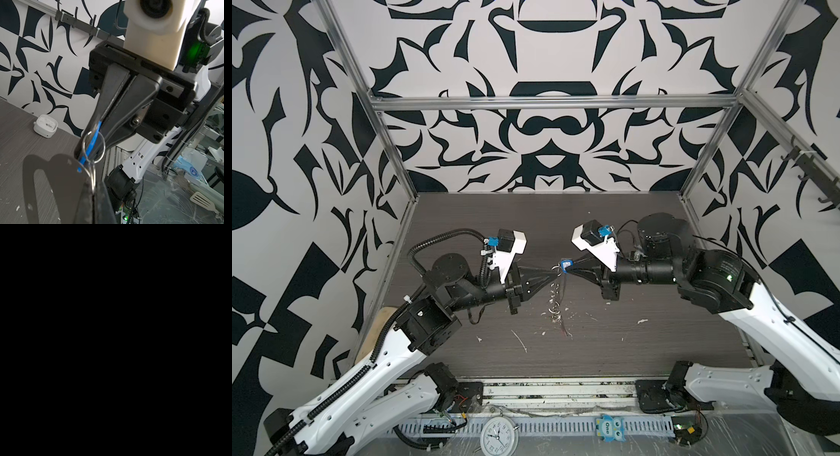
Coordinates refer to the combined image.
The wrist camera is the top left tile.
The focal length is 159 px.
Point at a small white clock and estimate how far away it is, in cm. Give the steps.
Position in the image: (45, 127)
Opposite edges: (36, 120), (55, 131)
Size in pixels = √((55 - 36)² + (131 - 120)²) = 22 px
Physical size ≈ 9.5 cm
Distance = focal length · physical size / size in pixels = 159 · 9.5 / 22 = 68.7 cm
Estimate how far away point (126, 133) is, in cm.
15.5
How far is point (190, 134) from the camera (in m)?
0.691
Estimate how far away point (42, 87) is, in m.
0.801
